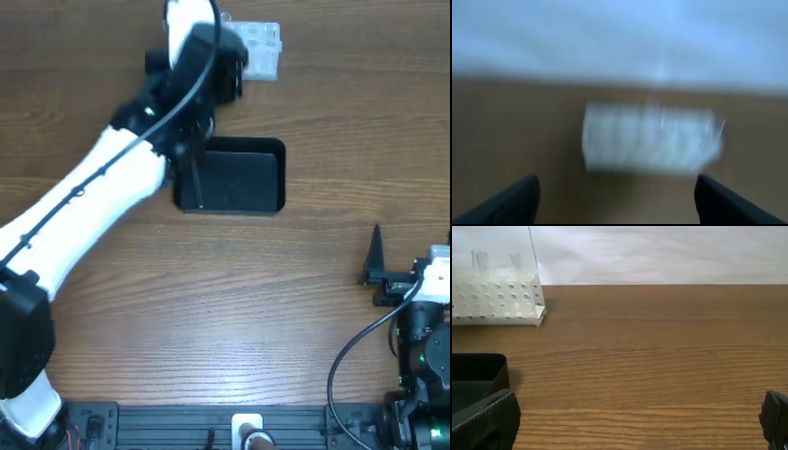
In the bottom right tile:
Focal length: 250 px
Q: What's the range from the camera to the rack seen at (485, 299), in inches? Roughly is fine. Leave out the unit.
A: 17
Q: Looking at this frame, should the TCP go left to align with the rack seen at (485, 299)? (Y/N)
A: Y
